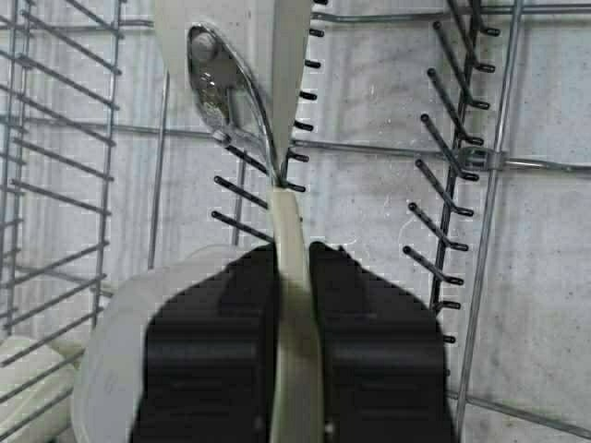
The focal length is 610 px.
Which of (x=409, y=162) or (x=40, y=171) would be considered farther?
(x=40, y=171)

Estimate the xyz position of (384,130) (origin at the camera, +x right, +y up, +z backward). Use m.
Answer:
(0.051, 0.063, -0.352)

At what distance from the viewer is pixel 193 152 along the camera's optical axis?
41.6 cm

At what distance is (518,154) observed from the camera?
1.040ft

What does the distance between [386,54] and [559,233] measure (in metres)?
0.137

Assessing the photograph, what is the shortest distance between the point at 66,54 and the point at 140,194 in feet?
0.430

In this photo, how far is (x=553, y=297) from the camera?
314 mm

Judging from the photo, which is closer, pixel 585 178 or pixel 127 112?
pixel 585 178

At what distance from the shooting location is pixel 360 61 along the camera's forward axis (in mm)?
357

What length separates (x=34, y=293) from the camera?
509mm

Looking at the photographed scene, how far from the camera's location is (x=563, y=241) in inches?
12.23

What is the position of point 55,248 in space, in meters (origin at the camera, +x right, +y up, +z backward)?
(-0.194, -0.008, -0.496)

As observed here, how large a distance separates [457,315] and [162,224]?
8.47 inches

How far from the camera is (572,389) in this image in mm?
311

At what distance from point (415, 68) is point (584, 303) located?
0.154 m

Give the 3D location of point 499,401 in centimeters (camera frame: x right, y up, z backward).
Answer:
(11.0, -8.8, -33.1)

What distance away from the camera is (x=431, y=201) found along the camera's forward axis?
343mm

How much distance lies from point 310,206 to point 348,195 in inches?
1.03

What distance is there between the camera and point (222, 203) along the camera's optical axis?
1.345 feet

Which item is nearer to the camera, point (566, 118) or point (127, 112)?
point (566, 118)

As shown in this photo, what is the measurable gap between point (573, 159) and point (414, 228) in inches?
3.57
